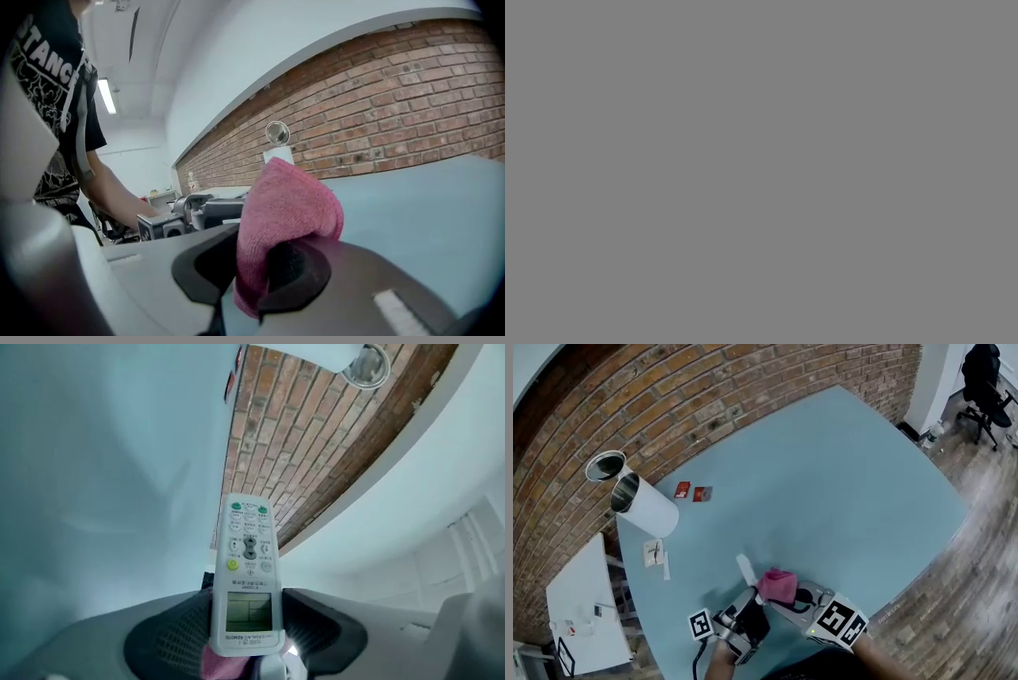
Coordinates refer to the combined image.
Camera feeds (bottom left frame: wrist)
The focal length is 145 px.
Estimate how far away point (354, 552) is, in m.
1.151
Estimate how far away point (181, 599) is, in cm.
6.9
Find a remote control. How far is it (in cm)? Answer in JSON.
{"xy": [244, 574], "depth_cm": 9.4}
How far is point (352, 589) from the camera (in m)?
1.831
